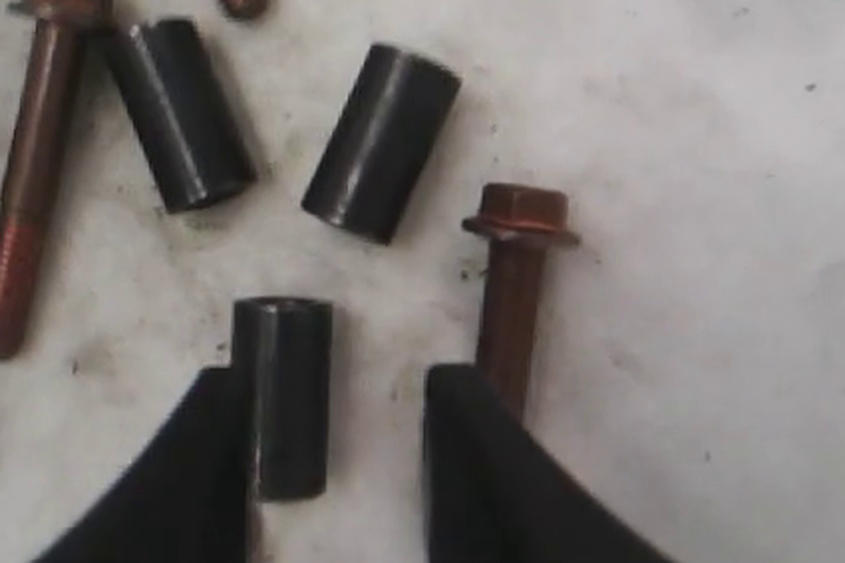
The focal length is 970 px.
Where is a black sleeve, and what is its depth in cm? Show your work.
Pixel: (281, 394)
Endpoints: (282, 297), (282, 502)
Span in pixels = 502 - 297 = 205 px
Physical span ≈ 3.4 cm
Distance = focal length * physical span / span in pixels = 970 * 3.4 / 205 = 16.1 cm
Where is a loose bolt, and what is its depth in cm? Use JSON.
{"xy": [515, 279], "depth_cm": 16.9}
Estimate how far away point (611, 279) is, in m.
0.18
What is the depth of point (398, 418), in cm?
17.9
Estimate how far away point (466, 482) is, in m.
0.09
